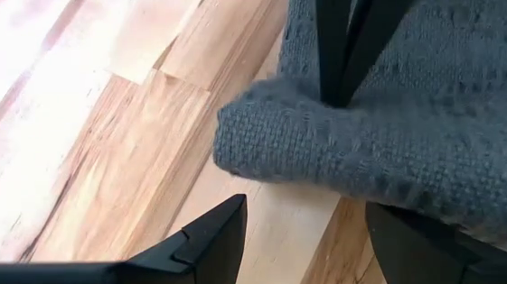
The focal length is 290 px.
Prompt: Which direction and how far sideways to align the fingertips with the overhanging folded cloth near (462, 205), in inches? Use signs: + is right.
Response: 1.7

